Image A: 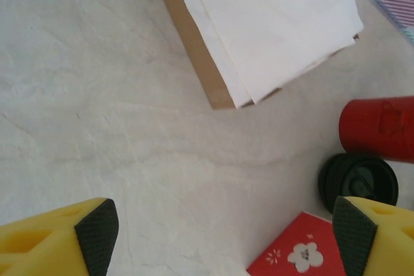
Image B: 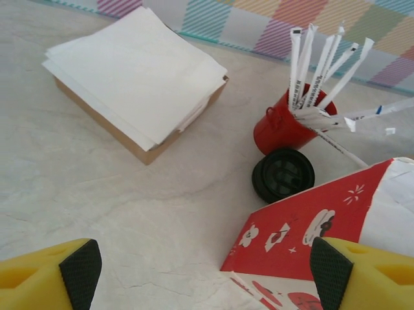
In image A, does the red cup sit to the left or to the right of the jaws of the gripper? right
